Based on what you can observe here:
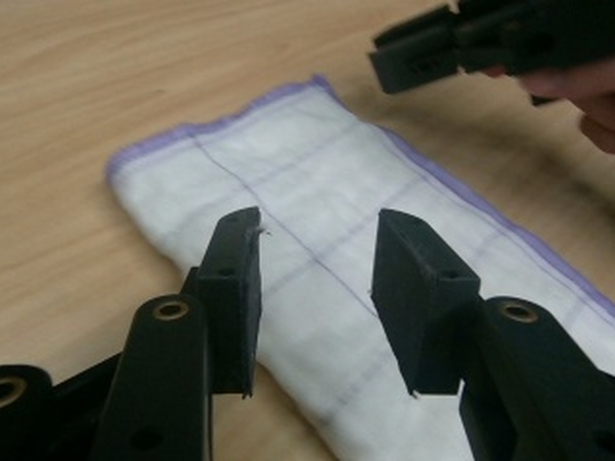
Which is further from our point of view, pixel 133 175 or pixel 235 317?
pixel 133 175

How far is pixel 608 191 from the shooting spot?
0.262m

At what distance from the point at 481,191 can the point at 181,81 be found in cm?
18.2

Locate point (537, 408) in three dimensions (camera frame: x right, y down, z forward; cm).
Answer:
(2.8, 2.2, 5.3)

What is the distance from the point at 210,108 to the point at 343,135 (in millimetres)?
75

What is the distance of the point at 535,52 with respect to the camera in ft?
0.570

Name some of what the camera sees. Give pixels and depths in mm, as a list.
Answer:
- cloth (325, 173): 215 mm

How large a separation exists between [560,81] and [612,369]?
0.124m

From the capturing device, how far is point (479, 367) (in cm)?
7.2

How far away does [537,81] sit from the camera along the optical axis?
18.5 cm

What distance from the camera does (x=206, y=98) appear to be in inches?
9.24

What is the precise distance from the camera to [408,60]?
0.203 metres

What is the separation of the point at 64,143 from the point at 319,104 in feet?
0.447

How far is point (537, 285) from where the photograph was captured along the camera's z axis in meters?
0.202

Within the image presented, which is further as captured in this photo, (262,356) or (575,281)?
(575,281)

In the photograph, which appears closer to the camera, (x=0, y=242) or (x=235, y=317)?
(x=235, y=317)

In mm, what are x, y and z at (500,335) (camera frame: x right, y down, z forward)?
(30, 16, 67)

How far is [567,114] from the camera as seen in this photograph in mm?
305
